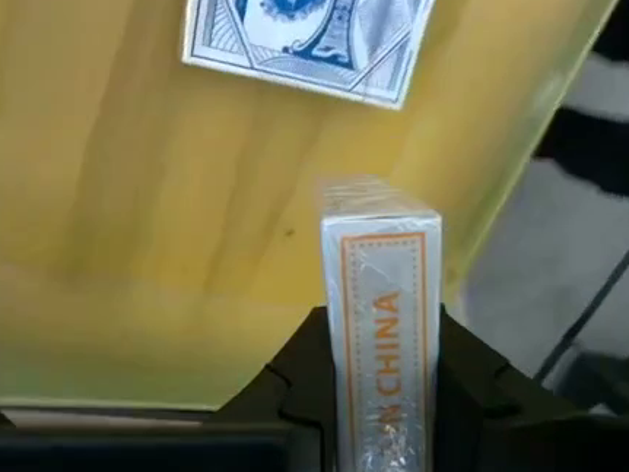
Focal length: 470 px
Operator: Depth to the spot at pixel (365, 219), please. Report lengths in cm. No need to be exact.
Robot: I'd say 7cm.
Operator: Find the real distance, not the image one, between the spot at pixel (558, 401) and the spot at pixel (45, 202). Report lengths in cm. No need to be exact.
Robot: About 19cm.
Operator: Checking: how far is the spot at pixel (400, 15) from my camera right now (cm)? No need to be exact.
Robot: I'd estimate 18cm.
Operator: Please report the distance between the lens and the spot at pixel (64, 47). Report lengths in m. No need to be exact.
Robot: I'd say 0.16m.
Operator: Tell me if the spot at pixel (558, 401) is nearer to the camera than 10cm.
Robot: yes
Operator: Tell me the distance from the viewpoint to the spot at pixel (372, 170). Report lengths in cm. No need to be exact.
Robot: Around 23cm.
